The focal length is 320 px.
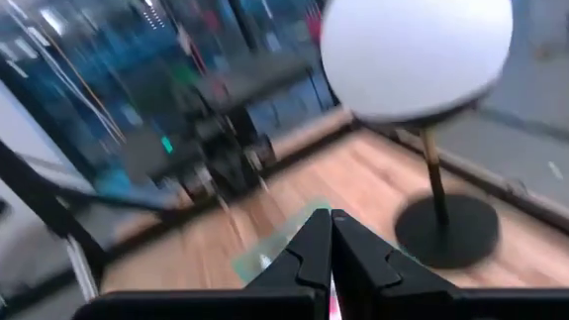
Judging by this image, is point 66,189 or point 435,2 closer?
point 435,2

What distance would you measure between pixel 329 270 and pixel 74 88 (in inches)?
140.77

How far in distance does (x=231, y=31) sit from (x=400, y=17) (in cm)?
268.8

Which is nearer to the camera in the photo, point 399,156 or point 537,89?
point 399,156

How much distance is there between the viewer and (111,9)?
2881mm

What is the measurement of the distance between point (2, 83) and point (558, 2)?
4.33 metres

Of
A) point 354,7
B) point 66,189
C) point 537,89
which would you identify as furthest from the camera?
point 537,89

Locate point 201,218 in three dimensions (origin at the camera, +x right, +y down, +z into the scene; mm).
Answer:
(-197, 140, 780)

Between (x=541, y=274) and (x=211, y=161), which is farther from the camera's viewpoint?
(x=211, y=161)

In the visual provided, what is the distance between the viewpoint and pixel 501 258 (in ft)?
1.37

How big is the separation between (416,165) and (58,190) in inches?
28.29

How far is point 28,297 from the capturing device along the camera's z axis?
73.4 centimetres

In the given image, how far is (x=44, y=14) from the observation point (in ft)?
9.12

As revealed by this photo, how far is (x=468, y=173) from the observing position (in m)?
0.56

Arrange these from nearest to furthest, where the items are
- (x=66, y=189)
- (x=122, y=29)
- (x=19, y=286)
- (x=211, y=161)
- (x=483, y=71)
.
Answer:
1. (x=483, y=71)
2. (x=211, y=161)
3. (x=66, y=189)
4. (x=19, y=286)
5. (x=122, y=29)

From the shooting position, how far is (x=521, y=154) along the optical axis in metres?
1.68

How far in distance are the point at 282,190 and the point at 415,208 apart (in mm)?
319

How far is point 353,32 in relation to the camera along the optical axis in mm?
365

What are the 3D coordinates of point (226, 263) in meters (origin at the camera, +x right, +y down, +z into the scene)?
(-0.110, 0.196, 0.618)

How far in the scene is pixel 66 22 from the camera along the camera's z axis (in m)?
2.84

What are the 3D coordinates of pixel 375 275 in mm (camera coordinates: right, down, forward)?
(18, 23, 62)

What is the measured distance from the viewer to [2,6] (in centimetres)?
268.3

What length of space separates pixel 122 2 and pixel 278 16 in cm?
137.0
